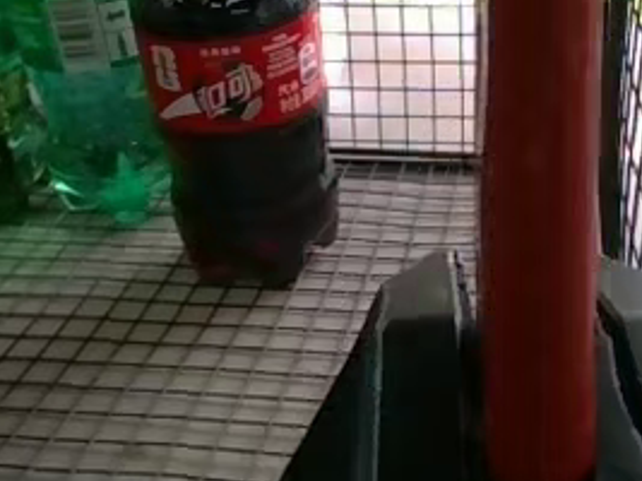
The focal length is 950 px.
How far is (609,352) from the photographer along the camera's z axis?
2.88 inches

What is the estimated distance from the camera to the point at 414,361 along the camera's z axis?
2.86 inches

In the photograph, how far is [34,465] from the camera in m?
0.277

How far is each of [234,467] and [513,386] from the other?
21.9 centimetres

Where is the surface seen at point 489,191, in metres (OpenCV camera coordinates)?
(0.011, -0.003, 0.059)

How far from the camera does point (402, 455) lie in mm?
65

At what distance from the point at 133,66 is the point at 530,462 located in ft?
1.036

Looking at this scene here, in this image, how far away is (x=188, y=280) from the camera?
354 mm

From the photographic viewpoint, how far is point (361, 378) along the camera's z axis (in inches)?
2.88

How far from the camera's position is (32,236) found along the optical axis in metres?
0.389

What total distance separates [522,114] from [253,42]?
0.809ft

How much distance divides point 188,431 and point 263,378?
3.1 centimetres

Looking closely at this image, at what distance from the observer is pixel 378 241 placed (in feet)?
1.215

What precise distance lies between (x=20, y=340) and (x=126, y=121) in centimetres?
9.1

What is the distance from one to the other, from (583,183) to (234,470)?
0.225m

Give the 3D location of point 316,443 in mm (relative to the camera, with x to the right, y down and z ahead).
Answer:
(0, 14, 69)

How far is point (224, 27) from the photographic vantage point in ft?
0.962

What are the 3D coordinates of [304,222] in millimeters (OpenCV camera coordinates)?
(-5, -7, 328)
